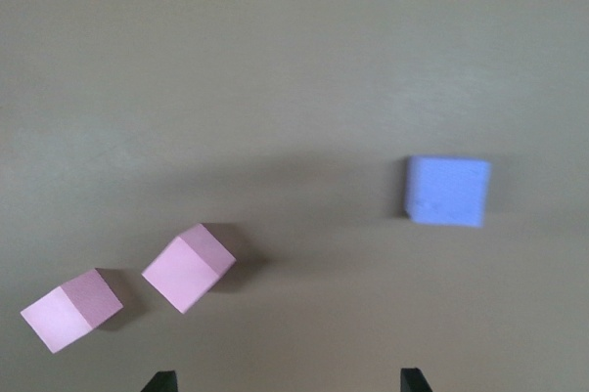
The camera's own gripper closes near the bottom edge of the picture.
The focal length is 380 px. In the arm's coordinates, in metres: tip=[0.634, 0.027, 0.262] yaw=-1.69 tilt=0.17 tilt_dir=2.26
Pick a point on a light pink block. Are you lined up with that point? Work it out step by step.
Light pink block: pixel (79, 305)
Where the gripper would land: (332, 232)
Error right in the picture ≈ -0.275 m
Error up in the picture ≈ -0.074 m
Picture right, in the arm's axes = (cos(yaw), sin(yaw)) = (cos(-1.69), sin(-1.69)) = (-0.119, -0.993)
Picture up, in the arm's axes = (-sin(yaw), cos(yaw)) = (0.993, -0.119)
Move = error right * picture right + error up * picture up = -0.275 * (-0.119, -0.993) + (-0.074) * (0.993, -0.119) = (-0.041, 0.282) m
Target = tip + move = (0.634, 0.027) + (-0.041, 0.282) = (0.593, 0.309) m
Length of the move = sqrt((-0.041)^2 + 0.282^2) = 0.285 m
Lined up (within 0.02 m)? 0.285 >= 0.02, so no
